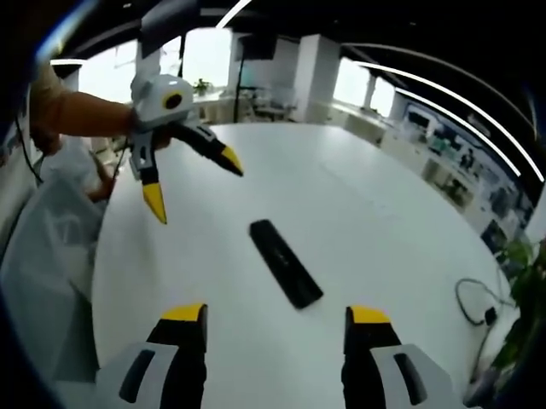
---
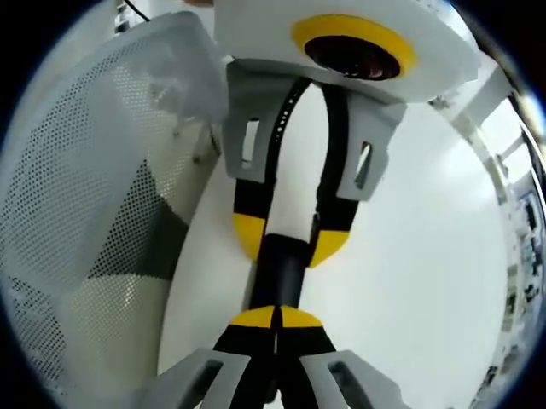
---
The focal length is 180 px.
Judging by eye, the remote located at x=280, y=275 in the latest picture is 131 mm from the camera.
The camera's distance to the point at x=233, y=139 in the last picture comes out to 88 mm.
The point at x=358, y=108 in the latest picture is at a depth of 70 mm.
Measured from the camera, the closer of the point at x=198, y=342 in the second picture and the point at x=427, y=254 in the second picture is the point at x=198, y=342 in the second picture.
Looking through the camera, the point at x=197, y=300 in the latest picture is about 129 mm away.
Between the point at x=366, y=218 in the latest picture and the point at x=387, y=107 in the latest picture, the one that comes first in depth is the point at x=387, y=107 in the latest picture.
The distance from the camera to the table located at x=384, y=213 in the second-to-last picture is 380 mm.
